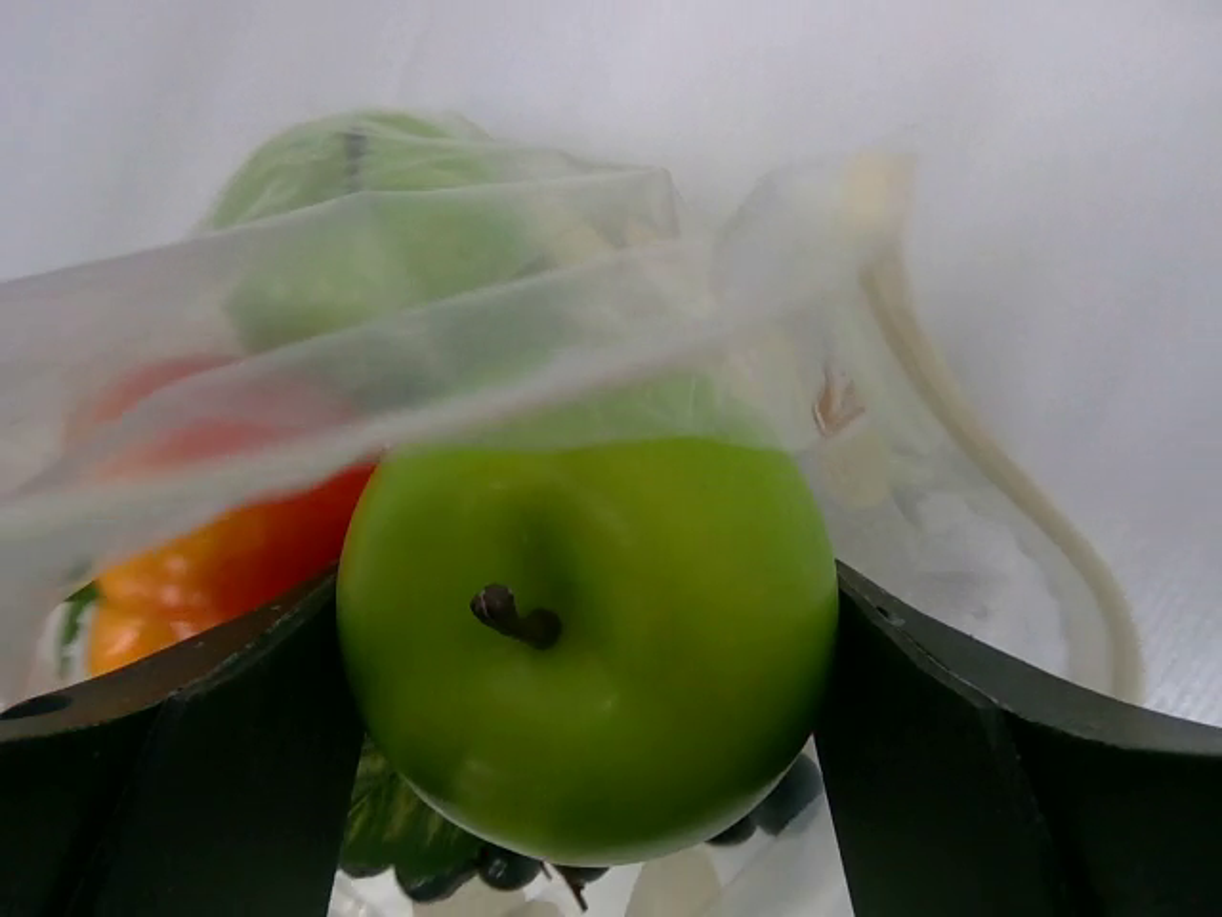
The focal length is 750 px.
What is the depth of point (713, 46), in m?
0.218
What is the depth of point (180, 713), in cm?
7.3
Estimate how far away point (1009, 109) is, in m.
0.184
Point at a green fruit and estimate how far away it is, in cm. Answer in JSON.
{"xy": [608, 746], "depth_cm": 9.2}
